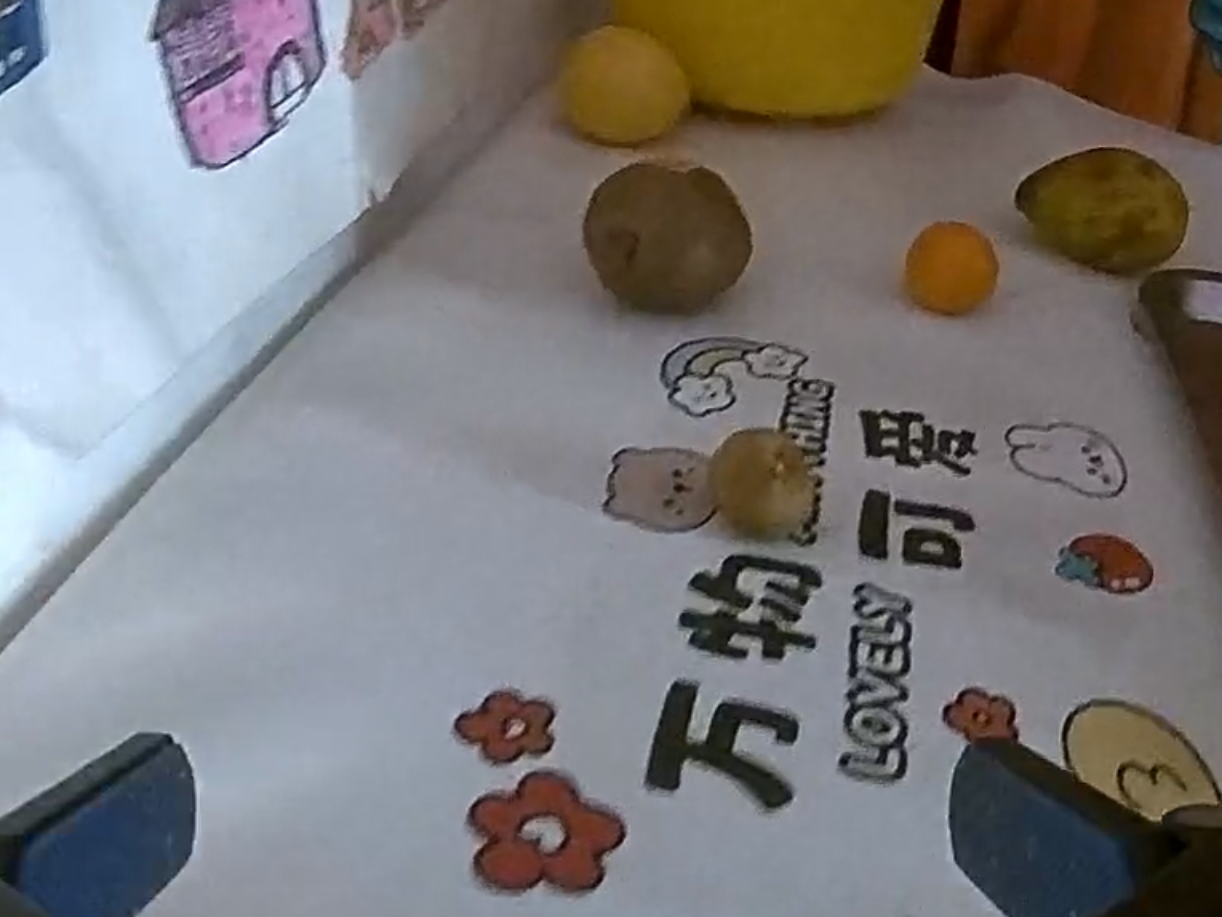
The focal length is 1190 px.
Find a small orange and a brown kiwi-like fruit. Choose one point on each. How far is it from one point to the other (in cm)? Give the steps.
Small orange: at (947, 277), depth ≈ 41.6 cm
Brown kiwi-like fruit: at (662, 232), depth ≈ 38.9 cm
Offset across the image ≈ 10.7 cm
Depth offset = 41.6 − 38.9 = 2.7 cm
Distance = √(offset across the image² + depth offset²) = √(10.7² + 2.7²) = 11.0 cm
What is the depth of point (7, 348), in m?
0.232
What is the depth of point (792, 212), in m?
0.499
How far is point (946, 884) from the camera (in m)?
0.221
